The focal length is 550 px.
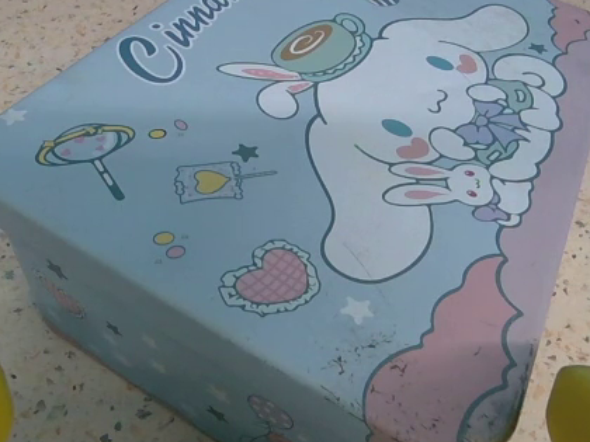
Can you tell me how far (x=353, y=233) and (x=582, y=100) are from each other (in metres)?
0.089

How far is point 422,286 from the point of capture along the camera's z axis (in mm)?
113

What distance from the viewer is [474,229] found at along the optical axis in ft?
0.405

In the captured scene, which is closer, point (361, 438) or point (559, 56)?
point (361, 438)

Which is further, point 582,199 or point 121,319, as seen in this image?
point 582,199

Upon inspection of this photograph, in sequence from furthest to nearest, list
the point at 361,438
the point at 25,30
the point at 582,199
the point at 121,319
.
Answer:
the point at 25,30 → the point at 582,199 → the point at 121,319 → the point at 361,438

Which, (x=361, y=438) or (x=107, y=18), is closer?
(x=361, y=438)

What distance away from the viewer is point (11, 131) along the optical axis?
0.409 ft

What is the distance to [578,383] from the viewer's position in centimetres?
8.8

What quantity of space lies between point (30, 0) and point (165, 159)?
0.229m

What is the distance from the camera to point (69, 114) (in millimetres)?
130

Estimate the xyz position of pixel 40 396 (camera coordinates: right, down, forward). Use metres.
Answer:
(-0.076, 0.052, 0.162)

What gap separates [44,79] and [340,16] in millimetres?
155

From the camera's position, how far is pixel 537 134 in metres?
0.146

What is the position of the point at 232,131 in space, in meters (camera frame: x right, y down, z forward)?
(-0.015, -0.022, 0.133)

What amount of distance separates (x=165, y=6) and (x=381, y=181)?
0.090 m

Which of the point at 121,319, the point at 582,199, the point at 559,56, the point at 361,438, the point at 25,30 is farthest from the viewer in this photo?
the point at 25,30

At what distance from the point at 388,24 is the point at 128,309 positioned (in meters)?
0.117

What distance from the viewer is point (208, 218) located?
0.384ft

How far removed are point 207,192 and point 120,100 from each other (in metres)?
0.038

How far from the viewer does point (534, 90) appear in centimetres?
15.9

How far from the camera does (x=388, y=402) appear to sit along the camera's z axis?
0.098 meters

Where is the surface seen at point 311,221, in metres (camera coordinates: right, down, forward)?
(0.003, 0.000, 0.120)
